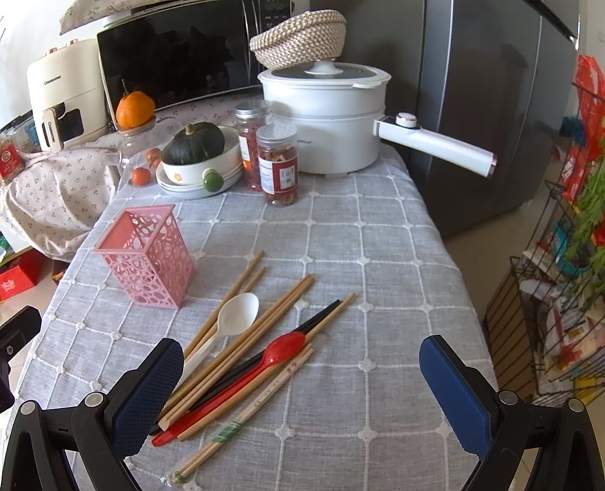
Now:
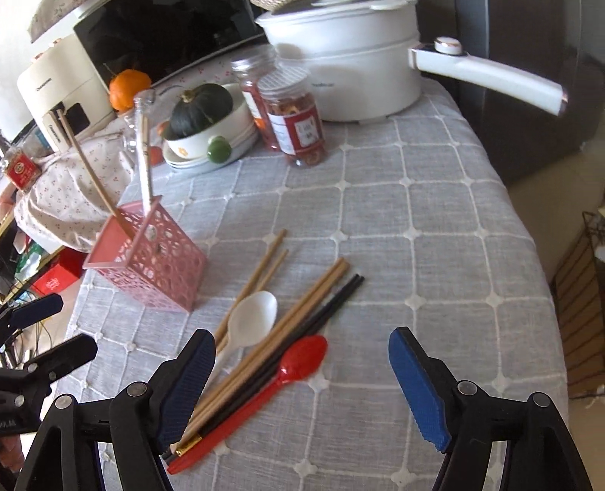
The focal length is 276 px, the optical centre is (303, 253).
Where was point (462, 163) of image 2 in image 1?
[405, 213]
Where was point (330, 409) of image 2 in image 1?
[303, 383]
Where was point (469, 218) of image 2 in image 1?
[408, 251]
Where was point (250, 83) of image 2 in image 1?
[247, 130]
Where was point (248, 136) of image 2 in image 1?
[235, 174]
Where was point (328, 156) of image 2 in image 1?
[298, 199]
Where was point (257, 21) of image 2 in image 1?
[260, 77]
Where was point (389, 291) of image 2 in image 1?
[345, 299]
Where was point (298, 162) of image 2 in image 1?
[273, 202]
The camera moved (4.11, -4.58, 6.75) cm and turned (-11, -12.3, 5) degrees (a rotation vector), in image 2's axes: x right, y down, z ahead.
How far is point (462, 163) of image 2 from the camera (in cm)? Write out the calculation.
Same point in image 1: (405, 213)
Lens distortion: too large to triangulate
Depth ≈ 28.1 cm
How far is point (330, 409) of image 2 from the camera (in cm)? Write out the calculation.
Same point in image 1: (303, 383)
Lens distortion: too large to triangulate
Depth ≈ 18.4 cm
